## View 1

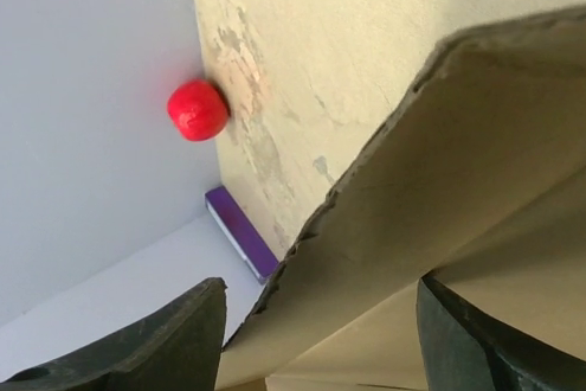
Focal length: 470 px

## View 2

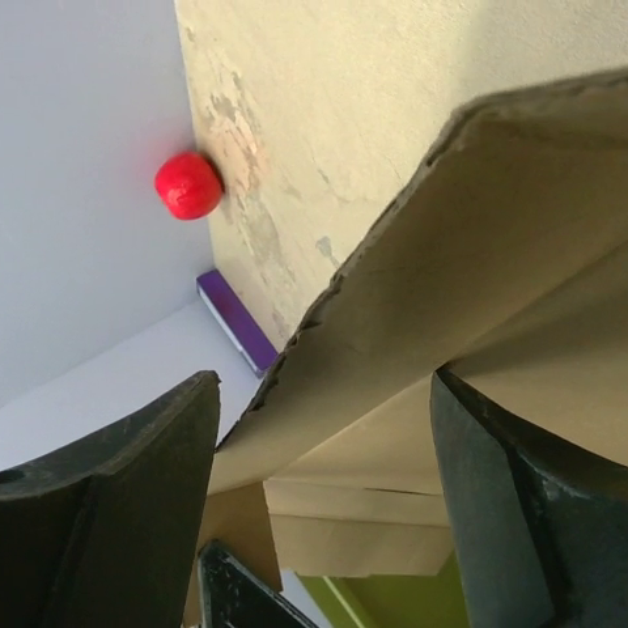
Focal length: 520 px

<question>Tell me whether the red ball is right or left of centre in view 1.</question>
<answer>left</answer>
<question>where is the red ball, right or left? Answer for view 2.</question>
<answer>left</answer>
